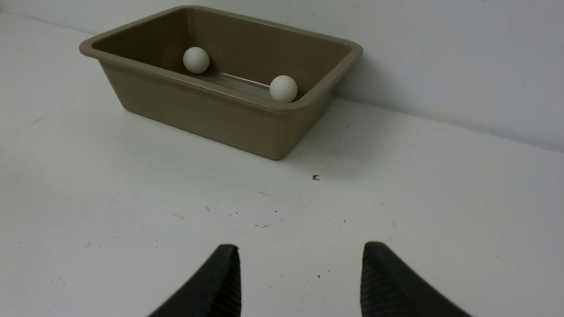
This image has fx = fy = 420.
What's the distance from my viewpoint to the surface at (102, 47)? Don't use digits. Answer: twenty-one inches
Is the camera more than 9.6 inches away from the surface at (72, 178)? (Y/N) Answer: Y
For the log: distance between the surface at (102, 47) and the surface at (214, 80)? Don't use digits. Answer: seven inches
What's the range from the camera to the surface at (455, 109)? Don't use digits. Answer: twenty-three inches
